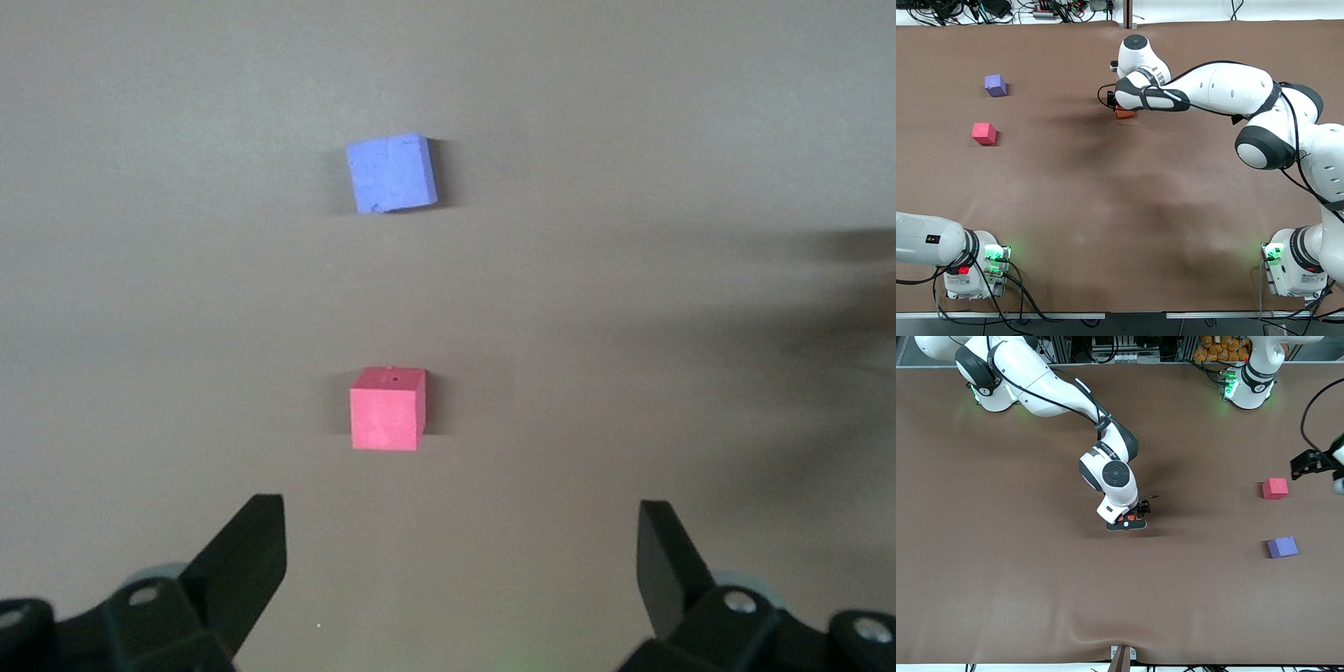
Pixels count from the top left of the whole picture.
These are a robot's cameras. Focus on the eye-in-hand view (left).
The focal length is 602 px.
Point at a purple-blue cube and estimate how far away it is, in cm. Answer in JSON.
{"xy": [394, 174], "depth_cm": 49.7}
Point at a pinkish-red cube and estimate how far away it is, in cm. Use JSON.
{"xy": [389, 411], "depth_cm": 54.3}
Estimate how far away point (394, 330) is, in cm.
58.6
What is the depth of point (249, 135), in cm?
54.8
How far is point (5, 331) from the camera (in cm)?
59.3
